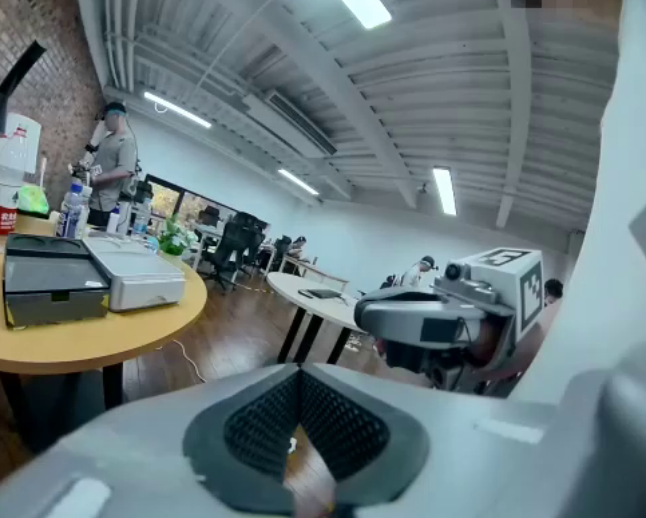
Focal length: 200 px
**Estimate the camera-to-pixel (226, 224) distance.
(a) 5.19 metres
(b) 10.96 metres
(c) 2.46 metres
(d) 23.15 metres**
c

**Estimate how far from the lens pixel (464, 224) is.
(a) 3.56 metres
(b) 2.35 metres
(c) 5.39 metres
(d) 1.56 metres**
a

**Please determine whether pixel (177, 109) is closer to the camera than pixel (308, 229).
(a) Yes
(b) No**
a

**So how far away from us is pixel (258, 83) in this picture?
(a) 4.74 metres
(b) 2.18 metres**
b

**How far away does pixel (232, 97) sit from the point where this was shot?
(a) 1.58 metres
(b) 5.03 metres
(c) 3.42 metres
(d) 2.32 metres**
d

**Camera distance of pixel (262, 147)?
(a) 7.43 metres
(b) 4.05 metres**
b

